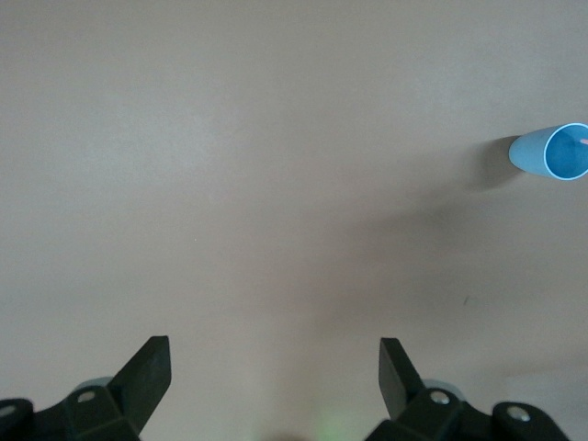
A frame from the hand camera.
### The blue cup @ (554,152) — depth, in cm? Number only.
57.2

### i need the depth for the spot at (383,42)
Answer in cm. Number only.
55.6

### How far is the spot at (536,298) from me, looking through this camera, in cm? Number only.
64.8

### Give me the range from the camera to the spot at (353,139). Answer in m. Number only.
0.585

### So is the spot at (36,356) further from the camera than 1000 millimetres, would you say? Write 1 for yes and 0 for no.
0

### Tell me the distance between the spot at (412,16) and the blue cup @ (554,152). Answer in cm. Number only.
31.5

